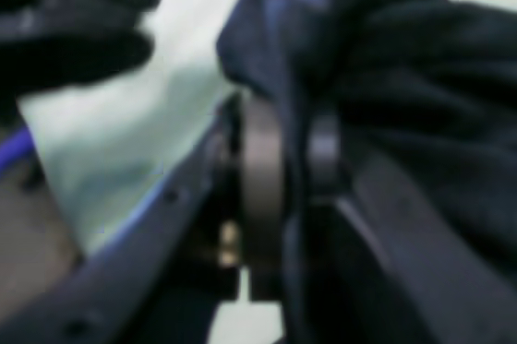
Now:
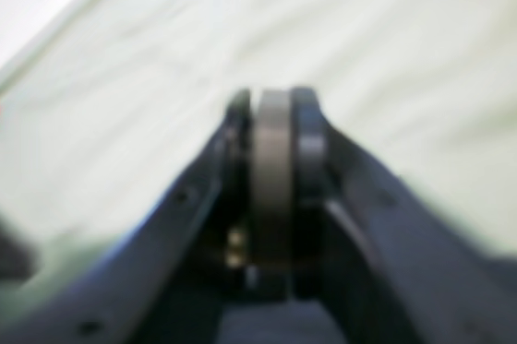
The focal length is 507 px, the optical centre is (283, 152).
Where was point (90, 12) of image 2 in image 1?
out of view
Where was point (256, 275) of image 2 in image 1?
on the gripper
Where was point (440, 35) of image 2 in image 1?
out of view
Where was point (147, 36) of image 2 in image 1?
out of view
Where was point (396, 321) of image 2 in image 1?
on the gripper
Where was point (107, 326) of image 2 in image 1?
on the gripper
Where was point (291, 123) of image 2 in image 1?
on the gripper
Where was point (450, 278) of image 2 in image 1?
on the gripper
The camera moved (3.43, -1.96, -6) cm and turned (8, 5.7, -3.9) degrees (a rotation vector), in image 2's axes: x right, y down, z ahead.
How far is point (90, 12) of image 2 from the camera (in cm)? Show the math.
Match in image 1: out of view, so can't triangulate
Depth ~ 52.2 cm
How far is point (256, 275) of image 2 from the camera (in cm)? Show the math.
Match in image 1: it moves with the camera, so can't triangulate
Depth ~ 9.7 cm
